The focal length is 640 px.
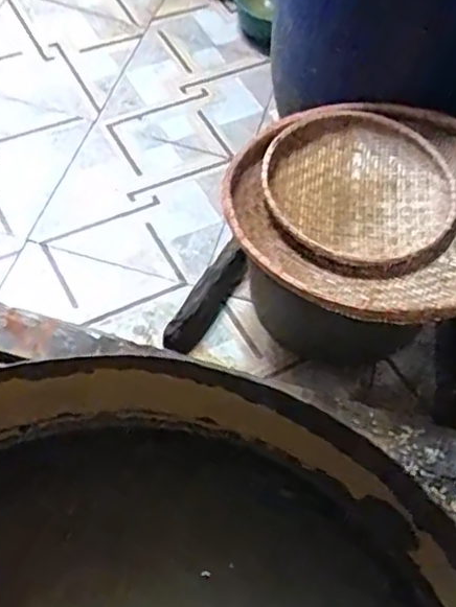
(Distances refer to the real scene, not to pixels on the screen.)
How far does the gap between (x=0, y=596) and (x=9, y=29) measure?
5.417 feet

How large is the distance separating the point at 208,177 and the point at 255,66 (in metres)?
0.43

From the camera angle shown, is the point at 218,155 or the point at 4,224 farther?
the point at 218,155

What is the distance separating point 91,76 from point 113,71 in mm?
58

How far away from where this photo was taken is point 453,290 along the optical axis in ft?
3.53

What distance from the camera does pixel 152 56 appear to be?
186.1 cm

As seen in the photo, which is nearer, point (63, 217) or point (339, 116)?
point (339, 116)

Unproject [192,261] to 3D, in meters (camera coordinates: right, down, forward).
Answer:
(-0.079, -0.095, 1.470)

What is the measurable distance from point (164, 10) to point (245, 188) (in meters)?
1.03

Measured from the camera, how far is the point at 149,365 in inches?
18.01

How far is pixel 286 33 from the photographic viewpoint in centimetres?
146.5

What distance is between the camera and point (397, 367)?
1.32 metres

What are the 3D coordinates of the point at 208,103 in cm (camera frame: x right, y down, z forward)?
(-5.0, -53.7, 174.6)

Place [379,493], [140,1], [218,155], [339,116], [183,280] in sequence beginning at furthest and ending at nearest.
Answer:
[140,1] > [218,155] > [183,280] > [339,116] > [379,493]

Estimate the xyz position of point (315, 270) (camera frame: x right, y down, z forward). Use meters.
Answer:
(0.155, -0.059, 1.121)

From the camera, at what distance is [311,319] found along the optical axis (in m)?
1.42

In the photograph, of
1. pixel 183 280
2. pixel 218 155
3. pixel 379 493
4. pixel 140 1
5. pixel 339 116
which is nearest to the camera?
pixel 379 493

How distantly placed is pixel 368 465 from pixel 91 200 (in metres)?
1.22

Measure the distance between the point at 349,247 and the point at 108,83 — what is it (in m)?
0.89

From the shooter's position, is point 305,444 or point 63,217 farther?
point 63,217

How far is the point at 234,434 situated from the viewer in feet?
1.82

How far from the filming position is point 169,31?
1.85 metres

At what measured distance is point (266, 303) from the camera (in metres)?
1.46
